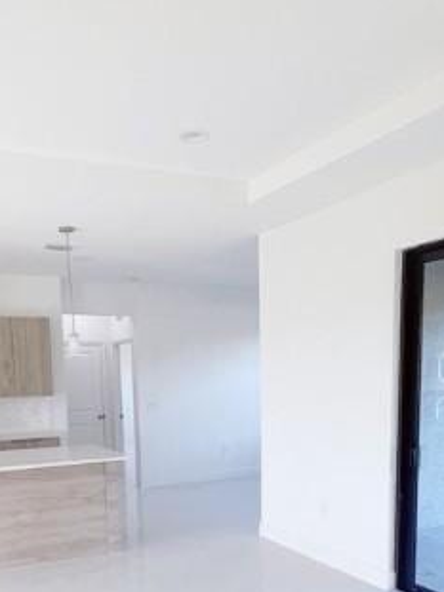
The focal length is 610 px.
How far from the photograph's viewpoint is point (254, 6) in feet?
8.69

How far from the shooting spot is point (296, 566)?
4442 mm

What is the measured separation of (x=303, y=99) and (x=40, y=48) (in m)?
1.34

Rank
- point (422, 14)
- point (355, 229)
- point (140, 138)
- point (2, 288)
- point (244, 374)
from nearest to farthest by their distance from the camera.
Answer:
point (422, 14) → point (140, 138) → point (355, 229) → point (2, 288) → point (244, 374)

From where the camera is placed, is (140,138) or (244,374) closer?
(140,138)

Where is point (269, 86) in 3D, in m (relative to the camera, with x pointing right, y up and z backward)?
(0.21, 0.94, -3.32)

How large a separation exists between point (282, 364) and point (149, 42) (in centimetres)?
300

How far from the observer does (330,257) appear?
4820 mm

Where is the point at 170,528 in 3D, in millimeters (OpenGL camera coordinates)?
(-507, -2298, -5585)

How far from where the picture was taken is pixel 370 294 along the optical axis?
442cm

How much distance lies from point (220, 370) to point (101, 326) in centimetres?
182

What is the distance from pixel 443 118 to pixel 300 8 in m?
1.04

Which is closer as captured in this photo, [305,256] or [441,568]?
[441,568]

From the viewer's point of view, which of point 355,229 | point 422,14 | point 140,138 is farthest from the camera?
point 355,229

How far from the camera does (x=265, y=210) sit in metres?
4.88

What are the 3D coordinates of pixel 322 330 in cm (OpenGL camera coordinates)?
(77, -32, -483)

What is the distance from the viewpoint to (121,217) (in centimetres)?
498

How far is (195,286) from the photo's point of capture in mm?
8495

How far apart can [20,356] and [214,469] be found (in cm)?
314

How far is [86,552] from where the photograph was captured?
4727 mm

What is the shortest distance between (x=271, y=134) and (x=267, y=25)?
1.15 meters

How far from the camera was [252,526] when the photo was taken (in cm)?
569

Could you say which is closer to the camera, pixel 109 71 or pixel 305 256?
pixel 109 71
